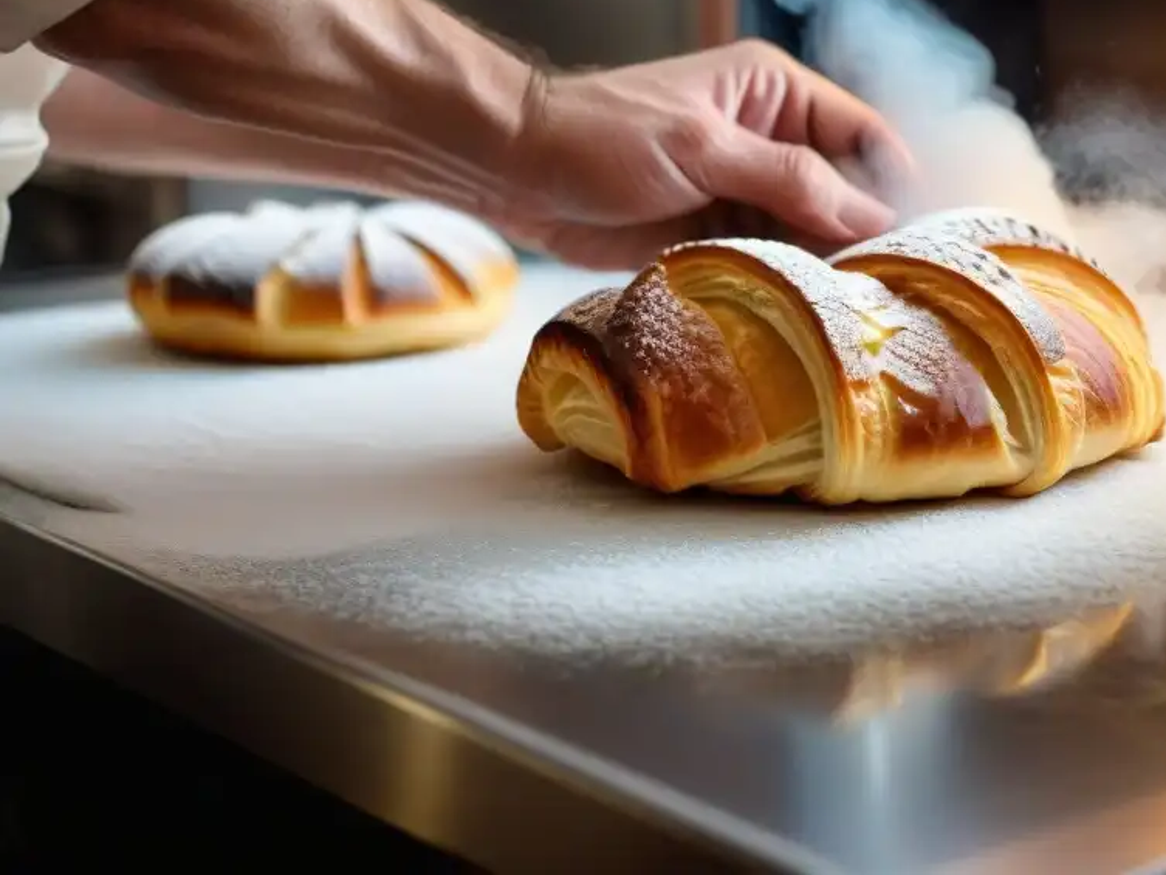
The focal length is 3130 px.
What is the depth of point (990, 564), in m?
0.698
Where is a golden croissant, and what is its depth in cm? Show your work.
Location: (850, 369)
Opposite edges: (522, 380), (1149, 355)
Apparent size = √((1149 - 522)² + (380 - 355)²) = 627 px
Real size ≈ 15.0 cm
Depth = focal length × real size / apparent size = 3130 × 15.0 / 627 = 74.9 cm
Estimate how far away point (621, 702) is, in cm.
61.8
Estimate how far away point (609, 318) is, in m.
0.762
